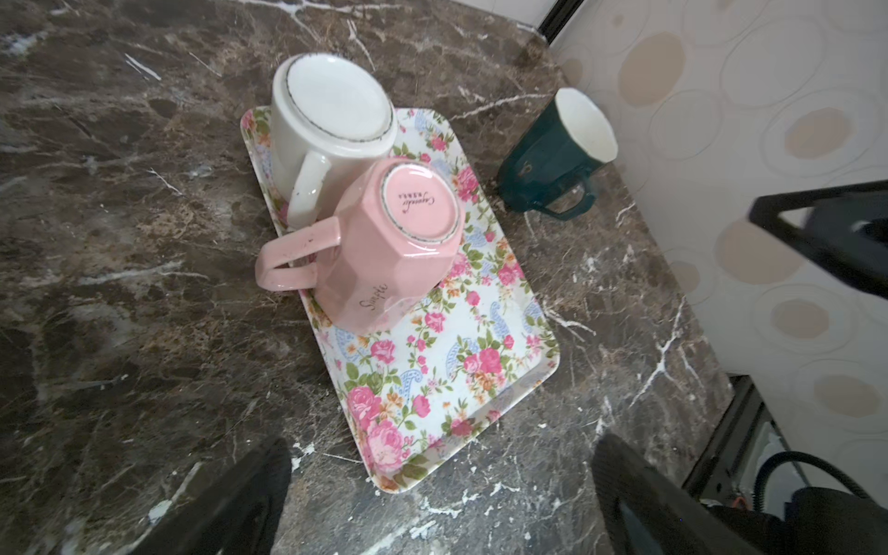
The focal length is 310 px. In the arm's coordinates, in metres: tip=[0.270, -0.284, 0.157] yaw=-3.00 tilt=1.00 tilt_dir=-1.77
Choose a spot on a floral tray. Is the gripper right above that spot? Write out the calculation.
Floral tray: at (427, 380)
Spot straight below the gripper: (336, 448)
Gap right in the picture ≈ 0.066 m
Gap up in the picture ≈ 0.045 m
Picture right, in the arm's axes = (cos(yaw), sin(yaw)) = (cos(-3.00), sin(-3.00)) = (-0.990, -0.141)
Picture up, in the arm's axes = (-sin(yaw), cos(yaw)) = (0.141, -0.990)
Move = gap right * picture right + gap up * picture up = 0.066 * (-0.990, -0.141) + 0.045 * (0.141, -0.990) = (-0.059, -0.054) m
Target = tip + move = (0.270, -0.284) + (-0.059, -0.054) = (0.211, -0.338) m
Length of the move = sqrt((-0.059)^2 + (-0.054)^2) = 0.080 m
Lined up (within 0.02 m)? 0.080 >= 0.02, so no
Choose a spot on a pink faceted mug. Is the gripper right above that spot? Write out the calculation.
Pink faceted mug: at (386, 243)
Spot straight below the gripper: (336, 448)
Gap right in the picture ≈ -0.010 m, after correcting for the viewing angle (in raw pixels, the point is right of the landing spot)
Gap up in the picture ≈ 0.086 m
Picture right, in the arm's axes = (cos(yaw), sin(yaw)) = (cos(-3.00), sin(-3.00)) = (-0.990, -0.141)
Picture up, in the arm's axes = (-sin(yaw), cos(yaw)) = (0.141, -0.990)
Move = gap right * picture right + gap up * picture up = -0.010 * (-0.990, -0.141) + 0.086 * (0.141, -0.990) = (0.022, -0.084) m
Target = tip + move = (0.270, -0.284) + (0.022, -0.084) = (0.292, -0.368) m
Length of the move = sqrt(0.022^2 + (-0.084)^2) = 0.087 m
Lined up (within 0.02 m)? 0.087 >= 0.02, so no
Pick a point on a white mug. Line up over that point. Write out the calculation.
White mug: at (334, 126)
Spot straight below the gripper: (336, 448)
Gap right in the picture ≈ -0.042 m
Gap up in the picture ≈ 0.173 m
Picture right, in the arm's axes = (cos(yaw), sin(yaw)) = (cos(-3.00), sin(-3.00)) = (-0.990, -0.141)
Picture up, in the arm's axes = (-sin(yaw), cos(yaw)) = (0.141, -0.990)
Move = gap right * picture right + gap up * picture up = -0.042 * (-0.990, -0.141) + 0.173 * (0.141, -0.990) = (0.066, -0.165) m
Target = tip + move = (0.270, -0.284) + (0.066, -0.165) = (0.336, -0.449) m
Length of the move = sqrt(0.066^2 + (-0.165)^2) = 0.178 m
Lined up to begin with (within 0.02 m)? 0.178 >= 0.02, so no
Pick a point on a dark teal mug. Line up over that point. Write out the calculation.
Dark teal mug: at (569, 143)
Spot straight below the gripper: (336, 448)
Gap right in the picture ≈ 0.157 m
Gap up in the picture ≈ 0.234 m
Picture right, in the arm's axes = (cos(yaw), sin(yaw)) = (cos(-3.00), sin(-3.00)) = (-0.990, -0.141)
Picture up, in the arm's axes = (-sin(yaw), cos(yaw)) = (0.141, -0.990)
Move = gap right * picture right + gap up * picture up = 0.157 * (-0.990, -0.141) + 0.234 * (0.141, -0.990) = (-0.122, -0.254) m
Target = tip + move = (0.270, -0.284) + (-0.122, -0.254) = (0.148, -0.538) m
Length of the move = sqrt((-0.122)^2 + (-0.254)^2) = 0.282 m
Lined up to begin with (within 0.02 m)? 0.282 >= 0.02, so no
